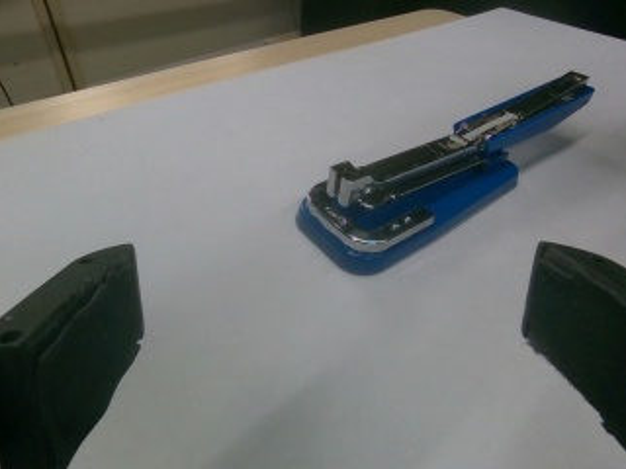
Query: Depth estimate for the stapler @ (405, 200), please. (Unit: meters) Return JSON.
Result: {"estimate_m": 0.213}
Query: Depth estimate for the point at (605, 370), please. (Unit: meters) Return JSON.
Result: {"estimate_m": 0.075}
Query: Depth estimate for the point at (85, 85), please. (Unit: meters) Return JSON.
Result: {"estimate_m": 1.273}
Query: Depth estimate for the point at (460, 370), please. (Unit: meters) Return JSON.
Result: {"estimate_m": 0.168}
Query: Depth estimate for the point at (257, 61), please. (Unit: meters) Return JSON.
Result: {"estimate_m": 0.443}
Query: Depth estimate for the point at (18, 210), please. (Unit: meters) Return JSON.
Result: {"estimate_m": 0.220}
